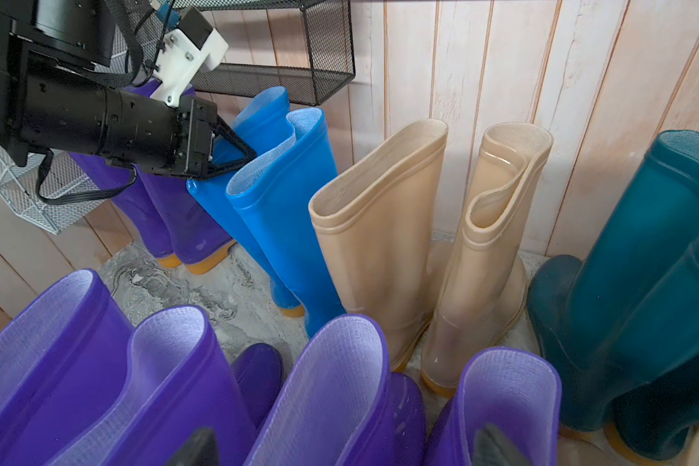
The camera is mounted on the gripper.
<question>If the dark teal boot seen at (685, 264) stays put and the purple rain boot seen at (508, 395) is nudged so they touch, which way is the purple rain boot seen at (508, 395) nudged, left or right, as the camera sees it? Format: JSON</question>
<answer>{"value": "right"}</answer>
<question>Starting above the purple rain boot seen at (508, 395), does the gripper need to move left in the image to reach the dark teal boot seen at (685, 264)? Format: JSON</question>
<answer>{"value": "no"}</answer>
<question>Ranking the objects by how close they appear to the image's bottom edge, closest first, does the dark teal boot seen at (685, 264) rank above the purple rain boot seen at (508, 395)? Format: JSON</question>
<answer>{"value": "no"}</answer>
